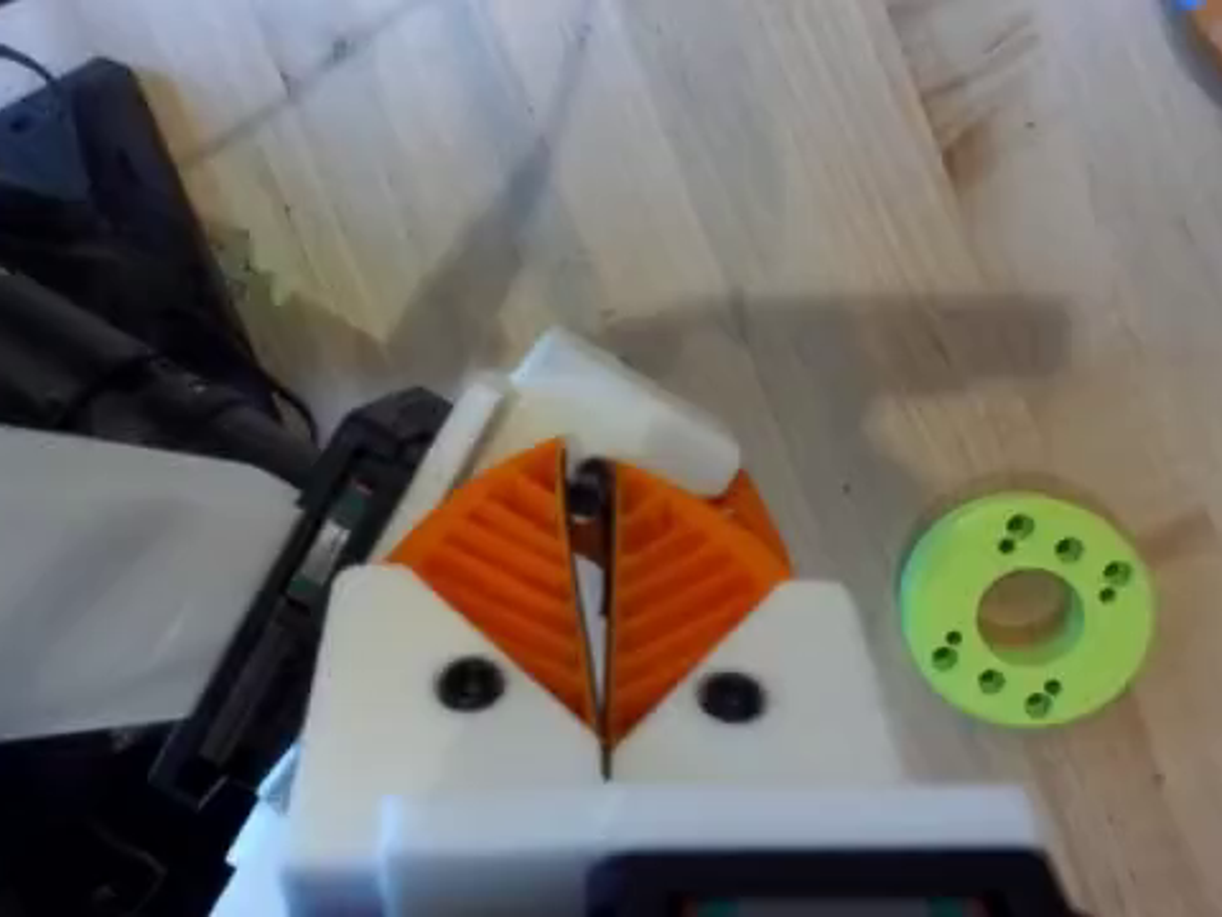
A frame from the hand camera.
### Let's figure out how wide the green holed disc at pixel <1029, 673> is.
8.9 centimetres

### Please tell me whether the small black screw at pixel <469, 683> or the green holed disc at pixel <1029, 673> is farther from the camera.
The green holed disc

